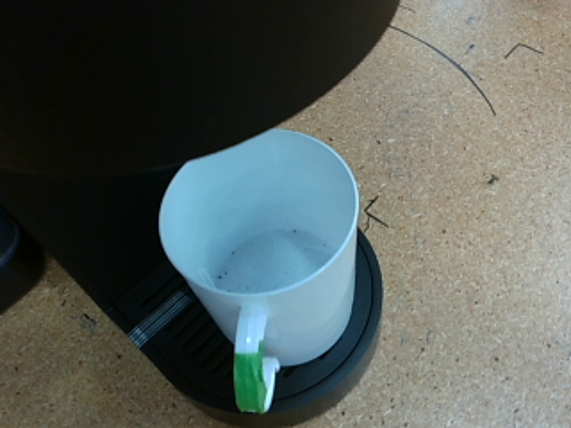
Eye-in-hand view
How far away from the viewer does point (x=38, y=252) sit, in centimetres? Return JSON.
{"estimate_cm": 32}
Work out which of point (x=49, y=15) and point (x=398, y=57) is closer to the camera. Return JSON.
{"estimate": "point (x=49, y=15)"}
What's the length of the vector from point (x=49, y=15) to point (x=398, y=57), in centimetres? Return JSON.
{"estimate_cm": 35}
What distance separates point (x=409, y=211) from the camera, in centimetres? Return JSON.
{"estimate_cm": 32}
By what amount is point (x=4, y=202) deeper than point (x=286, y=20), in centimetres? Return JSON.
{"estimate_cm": 12}
